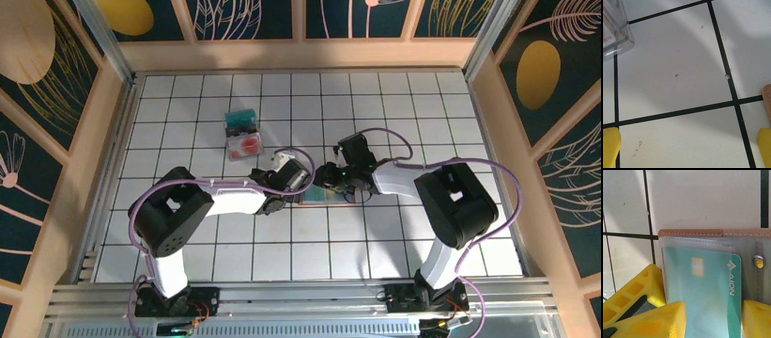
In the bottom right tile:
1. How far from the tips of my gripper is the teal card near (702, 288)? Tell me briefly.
1.5 cm, roughly.
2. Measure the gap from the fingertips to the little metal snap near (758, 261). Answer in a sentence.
That's about 3.6 cm.
